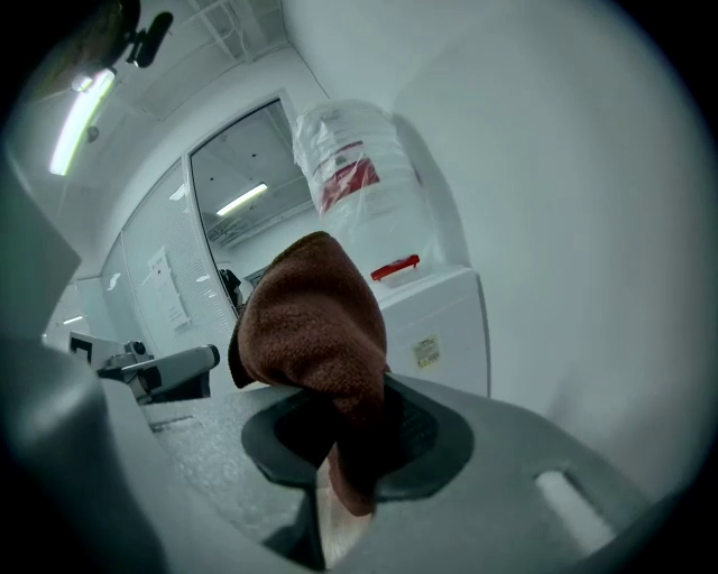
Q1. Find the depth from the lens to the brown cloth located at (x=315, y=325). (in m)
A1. Approx. 0.080 m.

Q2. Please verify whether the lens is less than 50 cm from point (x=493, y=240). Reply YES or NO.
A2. YES.

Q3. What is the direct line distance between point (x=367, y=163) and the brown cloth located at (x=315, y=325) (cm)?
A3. Approx. 32.3 cm.

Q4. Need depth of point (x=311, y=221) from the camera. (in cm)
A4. Approx. 377.7 cm.

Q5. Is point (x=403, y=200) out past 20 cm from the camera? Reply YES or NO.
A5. YES.

